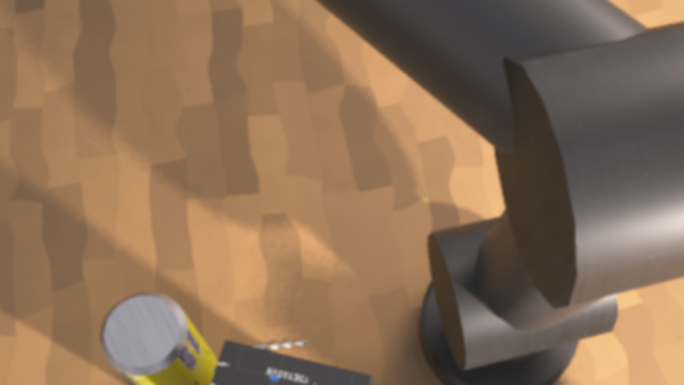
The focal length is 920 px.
Operator: What's the depth to the can seen at (x=159, y=349) (inches)? A rough figure will do.
Robot: Approx. 22in.
Operator: What's the depth to the spot at pixel (x=611, y=302) (inches)? A rough figure will do.
Robot: Approx. 22in.
Operator: What's the depth to the spot at pixel (x=187, y=377) (inches)? A rough figure will do.
Robot: Approx. 24in.
